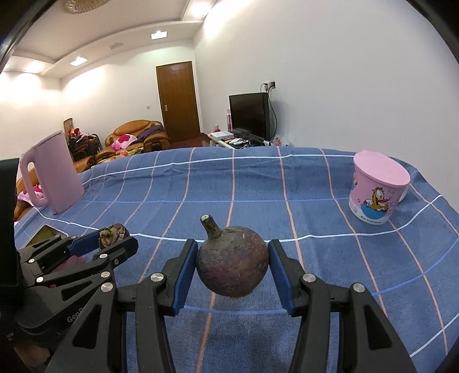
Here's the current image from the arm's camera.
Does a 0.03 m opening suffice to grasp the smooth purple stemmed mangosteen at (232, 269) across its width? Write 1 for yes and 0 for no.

0

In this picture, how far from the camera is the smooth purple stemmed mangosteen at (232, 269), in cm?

9.2 cm

